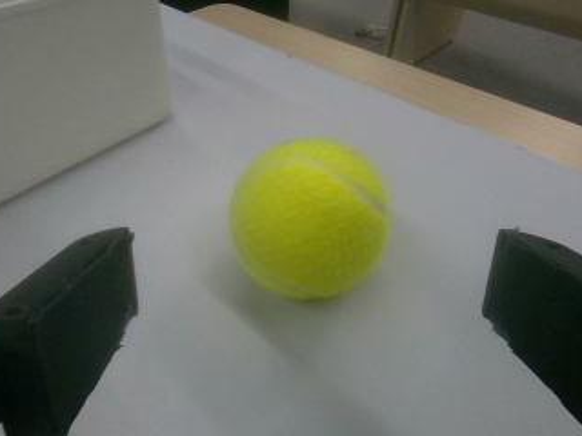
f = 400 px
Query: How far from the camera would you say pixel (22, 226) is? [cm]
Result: 20 cm.
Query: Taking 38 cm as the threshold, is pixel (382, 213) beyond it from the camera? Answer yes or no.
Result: No
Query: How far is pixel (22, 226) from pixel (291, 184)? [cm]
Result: Roughly 16 cm in a straight line.
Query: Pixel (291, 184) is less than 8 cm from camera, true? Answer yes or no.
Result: No
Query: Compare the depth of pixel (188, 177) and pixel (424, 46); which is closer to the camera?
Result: Pixel (188, 177), it seems.
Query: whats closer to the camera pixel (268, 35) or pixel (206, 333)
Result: pixel (206, 333)
